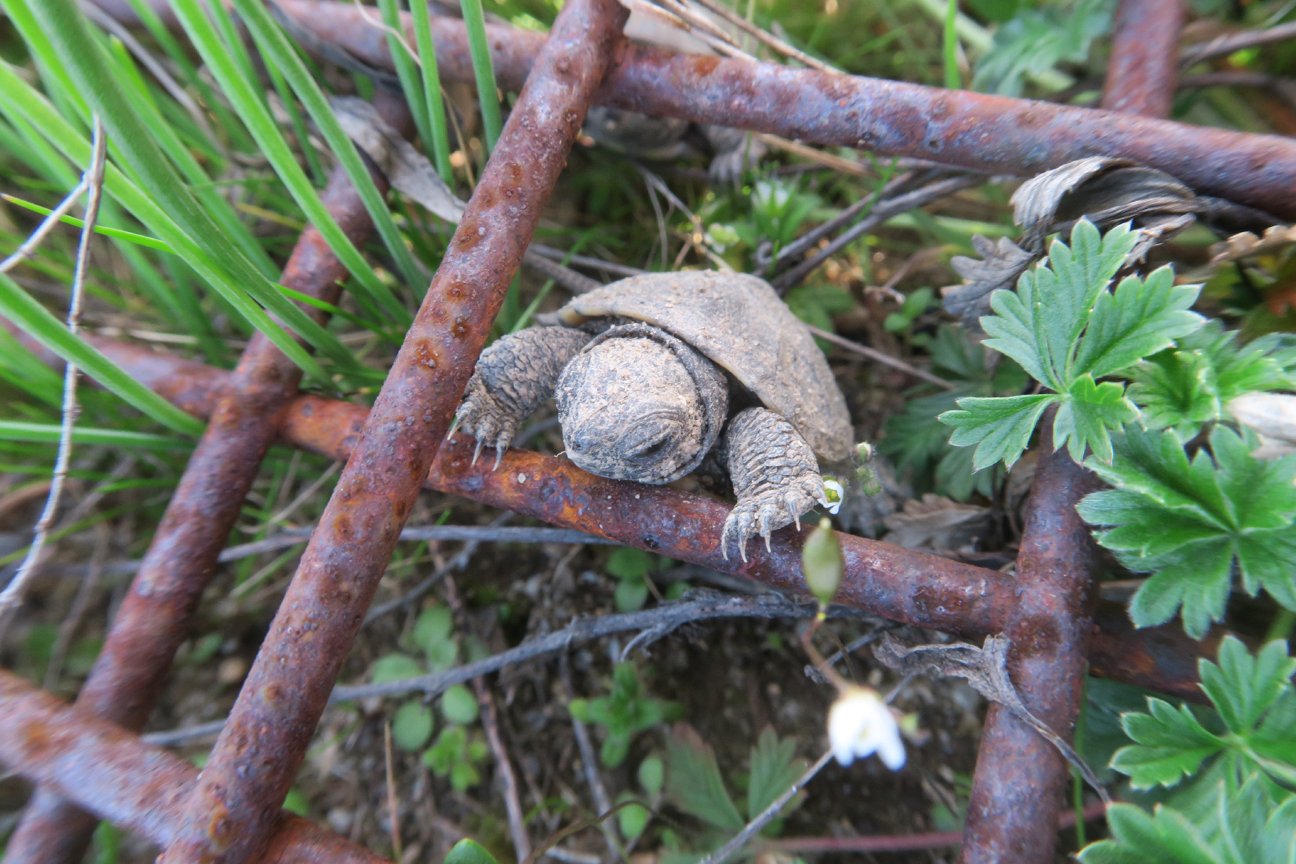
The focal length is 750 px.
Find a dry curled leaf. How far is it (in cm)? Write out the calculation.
Position in the image: (1061, 213)
Endpoints: (942, 291), (1243, 208)
Apparent span = sqrt((1243 - 942)^2 + (291 - 208)^2) = 312 px
Physical span ≈ 2.7 cm
Distance = focal length * physical span / apparent span = 750 * 2.7 / 312 = 6.5 cm
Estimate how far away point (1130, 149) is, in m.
0.066
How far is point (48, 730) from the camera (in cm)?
5.6
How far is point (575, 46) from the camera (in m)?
0.070
